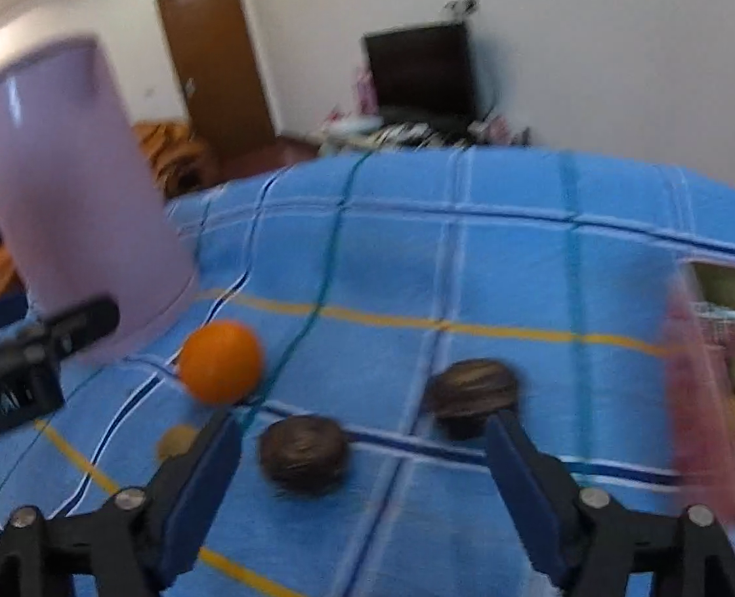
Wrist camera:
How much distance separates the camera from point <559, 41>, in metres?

1.083 m

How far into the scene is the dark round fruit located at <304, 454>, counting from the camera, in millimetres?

145 mm

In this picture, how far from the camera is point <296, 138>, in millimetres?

3936 mm

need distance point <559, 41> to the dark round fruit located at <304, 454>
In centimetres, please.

151.8 cm

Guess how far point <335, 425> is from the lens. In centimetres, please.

16.1 cm

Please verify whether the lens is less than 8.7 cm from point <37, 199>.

no

